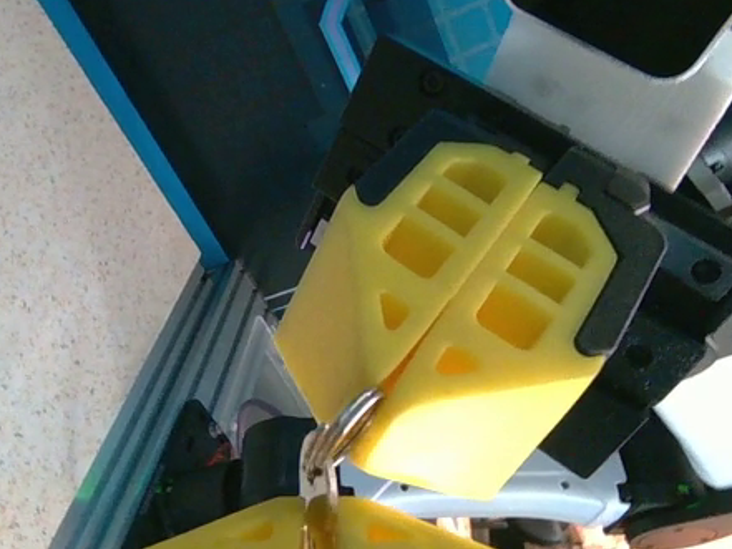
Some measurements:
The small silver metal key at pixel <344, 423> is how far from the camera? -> 8.9 centimeters
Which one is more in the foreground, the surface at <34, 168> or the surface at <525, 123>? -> The surface at <525, 123>
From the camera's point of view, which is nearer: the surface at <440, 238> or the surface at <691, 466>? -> The surface at <440, 238>
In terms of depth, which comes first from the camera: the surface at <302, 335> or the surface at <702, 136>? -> The surface at <302, 335>
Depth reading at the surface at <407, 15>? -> 58.3 centimeters
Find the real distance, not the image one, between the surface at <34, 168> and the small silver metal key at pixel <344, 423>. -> 45.9 centimeters
